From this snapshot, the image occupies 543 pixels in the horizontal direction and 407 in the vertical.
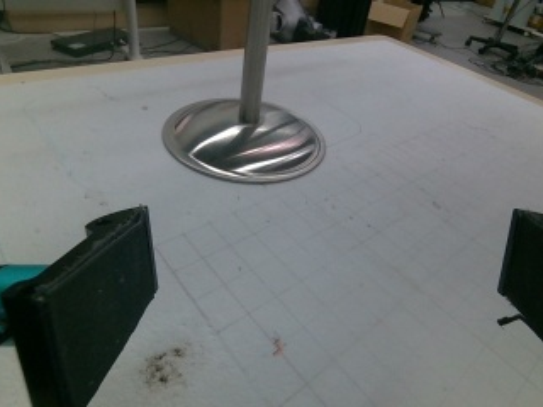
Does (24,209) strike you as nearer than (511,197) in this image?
Yes

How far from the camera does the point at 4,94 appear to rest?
0.343 meters

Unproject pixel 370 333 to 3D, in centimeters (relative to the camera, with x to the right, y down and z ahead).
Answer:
(5.3, 6.9, 19.4)

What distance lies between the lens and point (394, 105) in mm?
461

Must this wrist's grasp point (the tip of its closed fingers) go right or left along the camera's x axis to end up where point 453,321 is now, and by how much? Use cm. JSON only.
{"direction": "right", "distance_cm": 9.0}

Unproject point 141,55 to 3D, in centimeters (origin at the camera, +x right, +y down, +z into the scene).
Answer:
(-67.7, -77.8, 194.5)

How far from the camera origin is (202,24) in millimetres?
2064

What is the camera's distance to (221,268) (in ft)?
0.708

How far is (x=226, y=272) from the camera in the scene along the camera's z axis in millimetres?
215

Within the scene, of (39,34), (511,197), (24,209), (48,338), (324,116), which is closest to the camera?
(48,338)

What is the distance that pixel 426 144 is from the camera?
388 millimetres

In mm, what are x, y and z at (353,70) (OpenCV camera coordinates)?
(125, -202, 550)

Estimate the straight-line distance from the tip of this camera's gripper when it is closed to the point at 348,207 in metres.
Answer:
0.174

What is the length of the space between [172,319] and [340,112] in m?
0.313

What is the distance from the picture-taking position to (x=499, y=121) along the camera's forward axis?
0.481m

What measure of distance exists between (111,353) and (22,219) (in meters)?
0.190

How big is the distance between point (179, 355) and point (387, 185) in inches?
8.59

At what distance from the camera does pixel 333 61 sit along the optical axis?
0.564 metres

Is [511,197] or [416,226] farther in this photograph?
[511,197]

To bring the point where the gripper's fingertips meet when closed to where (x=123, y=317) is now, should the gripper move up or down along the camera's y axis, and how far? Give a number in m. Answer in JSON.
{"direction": "down", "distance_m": 0.018}

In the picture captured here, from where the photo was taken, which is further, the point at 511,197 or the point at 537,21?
the point at 537,21

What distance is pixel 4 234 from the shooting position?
21.3 cm

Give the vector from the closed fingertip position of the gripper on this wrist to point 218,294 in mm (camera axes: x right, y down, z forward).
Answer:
(-45, 43, 90)

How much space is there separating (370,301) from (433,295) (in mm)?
43

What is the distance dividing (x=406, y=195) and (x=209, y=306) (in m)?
0.192

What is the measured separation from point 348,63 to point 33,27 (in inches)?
78.09

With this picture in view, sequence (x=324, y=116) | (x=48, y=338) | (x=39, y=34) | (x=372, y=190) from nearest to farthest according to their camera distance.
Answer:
(x=48, y=338), (x=372, y=190), (x=324, y=116), (x=39, y=34)
